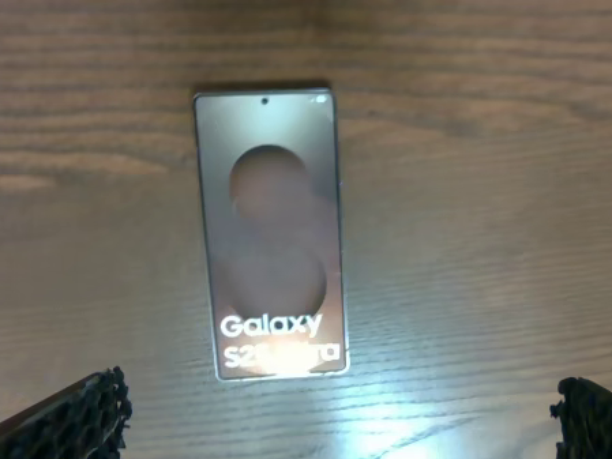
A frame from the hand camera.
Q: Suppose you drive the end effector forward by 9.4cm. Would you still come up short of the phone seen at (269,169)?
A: Yes.
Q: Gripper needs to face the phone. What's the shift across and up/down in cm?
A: left: 4.5 and up: 0.3
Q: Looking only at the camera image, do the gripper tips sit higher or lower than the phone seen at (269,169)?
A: Lower.
